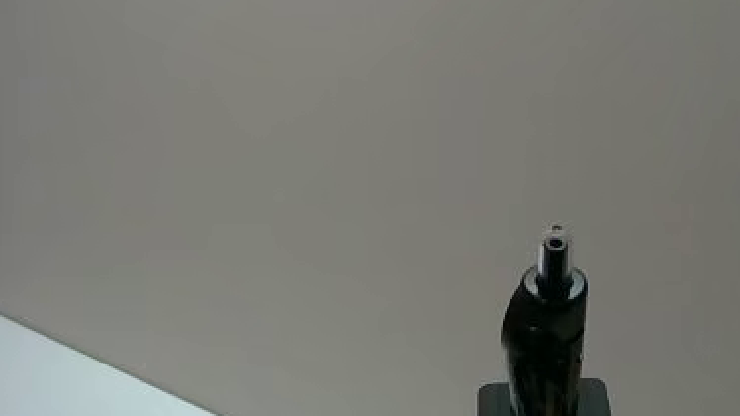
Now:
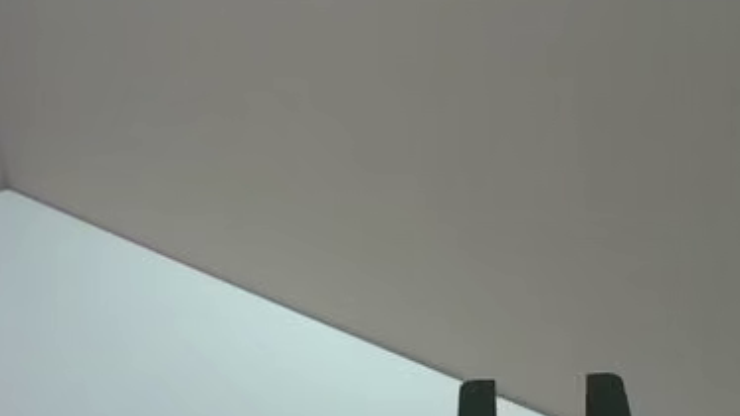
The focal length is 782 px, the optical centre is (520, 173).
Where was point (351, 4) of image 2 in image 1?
[309, 127]
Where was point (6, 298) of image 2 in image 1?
out of view
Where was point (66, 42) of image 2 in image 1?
[39, 152]
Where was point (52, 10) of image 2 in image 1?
[30, 122]
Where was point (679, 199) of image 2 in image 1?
[596, 313]
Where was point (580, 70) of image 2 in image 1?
[510, 193]
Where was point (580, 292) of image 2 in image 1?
hidden
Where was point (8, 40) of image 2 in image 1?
out of view
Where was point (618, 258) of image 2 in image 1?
hidden
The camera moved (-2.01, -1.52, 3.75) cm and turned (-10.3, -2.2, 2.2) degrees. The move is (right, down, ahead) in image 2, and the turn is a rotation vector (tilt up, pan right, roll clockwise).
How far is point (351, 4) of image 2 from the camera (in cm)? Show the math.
Same point in image 1: (309, 127)
Lens distortion: small
With the camera's turn undone = (309, 127) rotated by (10.3, 2.2, -2.2) degrees = (332, -8)
Disparity in x = 332 - 351 = -19 px
Pixels from centre = 332 - 520 = -188 px
Depth = (focal length * move right - pixels from centre * move ahead) / disparity = (782 * (-2.01) - (-188) * 3.75) / (-19) = (-1571.82 - (-705)) / (-19) = -866.82 / (-19) = 45.6 cm
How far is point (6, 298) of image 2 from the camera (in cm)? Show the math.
Same point in image 1: out of view, so can't triangulate
Depth by eye ~ 58.3 cm
